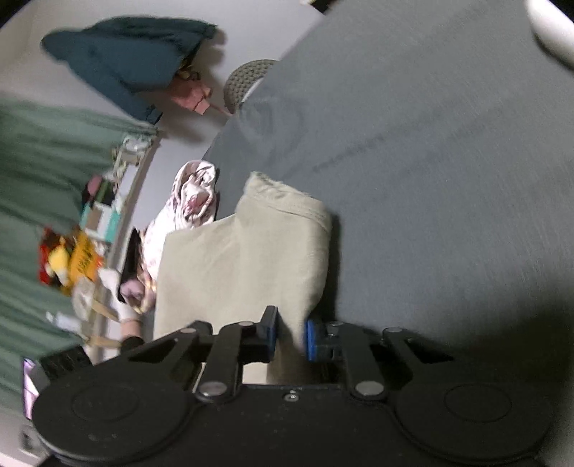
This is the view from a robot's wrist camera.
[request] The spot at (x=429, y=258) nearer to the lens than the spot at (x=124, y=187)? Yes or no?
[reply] Yes.
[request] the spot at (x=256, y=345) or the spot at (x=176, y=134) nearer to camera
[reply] spot at (x=256, y=345)
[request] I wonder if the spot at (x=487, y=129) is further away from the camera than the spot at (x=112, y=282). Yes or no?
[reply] No.
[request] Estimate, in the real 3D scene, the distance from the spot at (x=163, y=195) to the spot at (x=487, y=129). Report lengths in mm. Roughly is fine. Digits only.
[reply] 1335
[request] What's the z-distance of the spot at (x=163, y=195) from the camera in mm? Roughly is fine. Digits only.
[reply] 1193
